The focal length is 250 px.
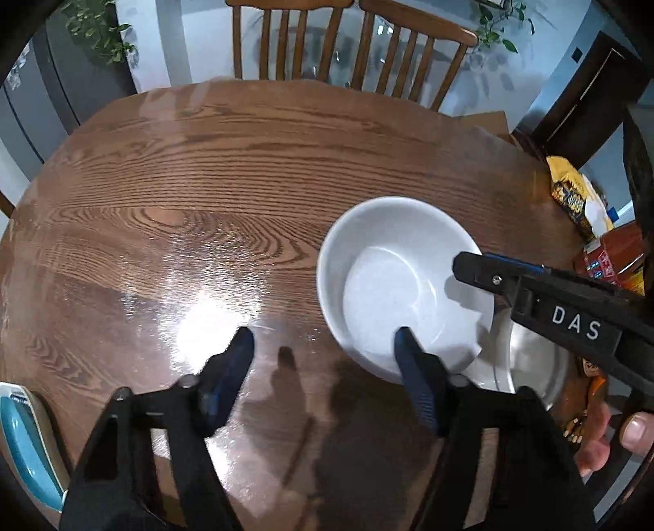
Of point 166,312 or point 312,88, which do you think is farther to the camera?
point 312,88

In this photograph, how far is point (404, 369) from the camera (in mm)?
96

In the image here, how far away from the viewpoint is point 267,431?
136mm

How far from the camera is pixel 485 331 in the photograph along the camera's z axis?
127mm

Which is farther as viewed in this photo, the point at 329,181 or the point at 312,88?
the point at 312,88

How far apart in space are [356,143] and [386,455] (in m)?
0.287

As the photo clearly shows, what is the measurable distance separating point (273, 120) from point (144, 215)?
0.172m

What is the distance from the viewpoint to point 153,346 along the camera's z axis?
0.473 ft

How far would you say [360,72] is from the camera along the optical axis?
696 mm

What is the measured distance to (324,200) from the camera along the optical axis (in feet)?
0.686

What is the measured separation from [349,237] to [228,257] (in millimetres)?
92

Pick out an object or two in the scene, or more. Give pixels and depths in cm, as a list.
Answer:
- wide white bowl (403, 286): 17.5 cm
- round wooden table (245, 172): 21.1 cm

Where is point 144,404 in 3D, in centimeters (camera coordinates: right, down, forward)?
(-6.3, 4.7, 5.8)

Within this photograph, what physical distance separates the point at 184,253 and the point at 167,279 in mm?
25

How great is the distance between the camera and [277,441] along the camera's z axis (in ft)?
0.439

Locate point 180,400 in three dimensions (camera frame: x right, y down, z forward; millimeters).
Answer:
(-48, 43, 63)

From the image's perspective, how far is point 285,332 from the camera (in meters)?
0.164

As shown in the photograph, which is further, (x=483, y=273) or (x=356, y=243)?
(x=356, y=243)
